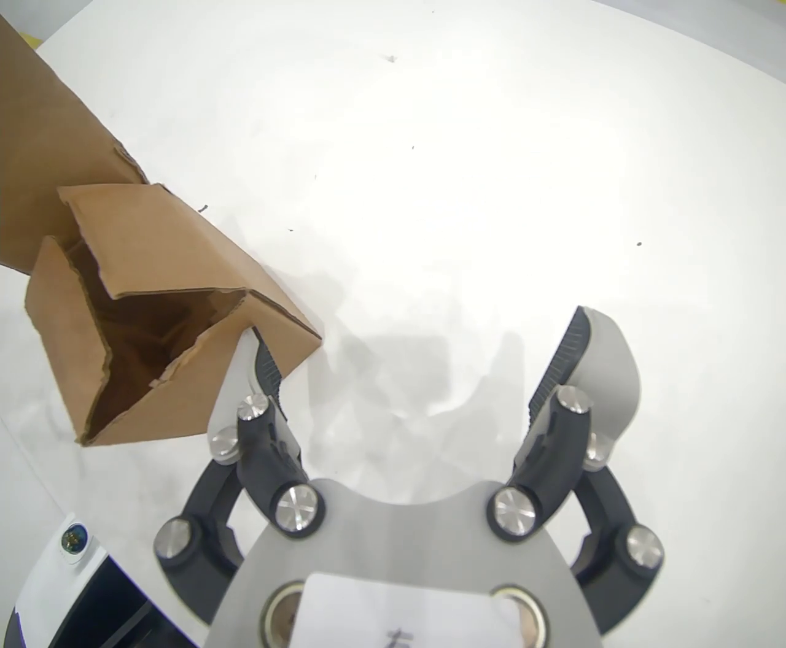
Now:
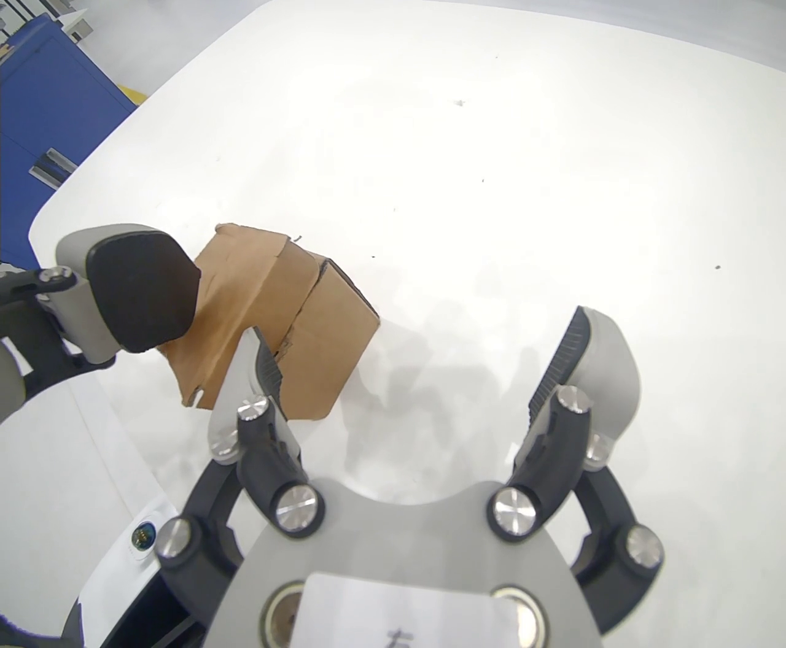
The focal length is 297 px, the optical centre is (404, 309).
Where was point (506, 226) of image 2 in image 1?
[437, 199]
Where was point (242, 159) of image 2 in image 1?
[143, 113]
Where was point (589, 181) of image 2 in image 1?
[521, 154]
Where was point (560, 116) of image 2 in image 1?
[497, 82]
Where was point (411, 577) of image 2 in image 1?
on the gripper
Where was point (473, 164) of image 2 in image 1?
[406, 130]
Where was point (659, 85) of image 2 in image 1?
[597, 56]
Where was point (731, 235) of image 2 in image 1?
[654, 214]
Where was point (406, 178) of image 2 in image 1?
[333, 141]
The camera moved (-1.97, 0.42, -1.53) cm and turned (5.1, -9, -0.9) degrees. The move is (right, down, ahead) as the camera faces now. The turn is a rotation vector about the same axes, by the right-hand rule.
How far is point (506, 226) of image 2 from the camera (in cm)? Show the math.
In image 1: (437, 199)
Lens distortion: small
Without the rotation = (437, 199) rotated by (-5.1, 9, 0.9) degrees = (485, 226)
Disparity in x = 485 - 506 = -21 px
Pixels from centre = 485 - 404 = 81 px
Depth = (focal length * move right - pixels from centre * move ahead) / disparity = (297 * (-1.97) - 81 * (-1.53)) / (-21) = (-585.09 - (-123.93)) / (-21) = -461.16 / (-21) = 22.0 cm
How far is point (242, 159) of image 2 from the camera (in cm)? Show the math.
In image 1: (143, 113)
Lens distortion: too large to triangulate
Depth ~ 32.3 cm
